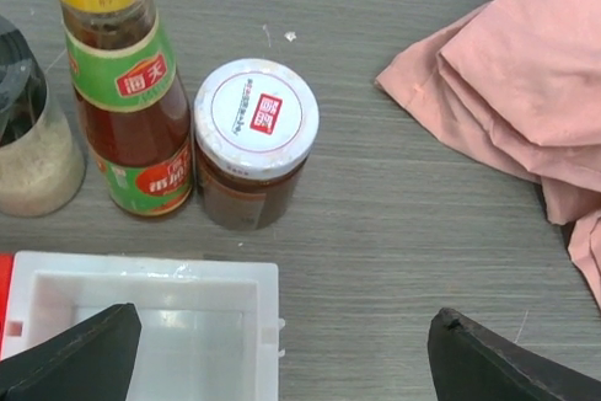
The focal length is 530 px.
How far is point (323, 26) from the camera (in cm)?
39.2
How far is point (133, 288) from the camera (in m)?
0.255
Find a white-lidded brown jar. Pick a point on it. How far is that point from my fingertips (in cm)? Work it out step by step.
Where the fingertips would meet: at (277, 319), depth ≈ 14.9 cm
White-lidded brown jar: at (257, 113), depth ≈ 25.7 cm
Forward = object depth - fingertip depth = 25.7 - 14.9 = 10.8 cm
Right of the fingertips ≈ -1.2 cm
Down from the fingertips ≈ -8.6 cm
Straight-line distance = √(forward² + right² + down²) = √(10.8² + (-1.2)² + (-8.6)²) = 13.9 cm
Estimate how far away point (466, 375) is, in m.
0.119
